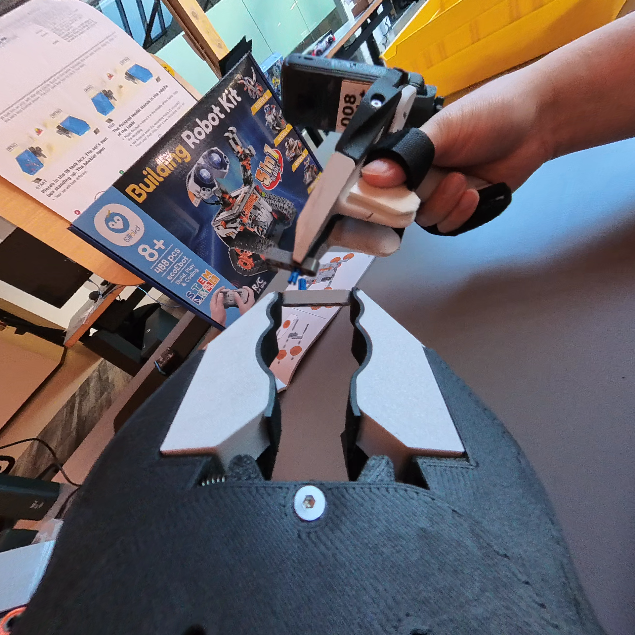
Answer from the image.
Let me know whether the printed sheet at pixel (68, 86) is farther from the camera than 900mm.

No.

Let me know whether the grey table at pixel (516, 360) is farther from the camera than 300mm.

No.

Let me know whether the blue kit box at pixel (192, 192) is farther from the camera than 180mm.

Yes.

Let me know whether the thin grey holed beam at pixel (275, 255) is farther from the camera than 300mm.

No.

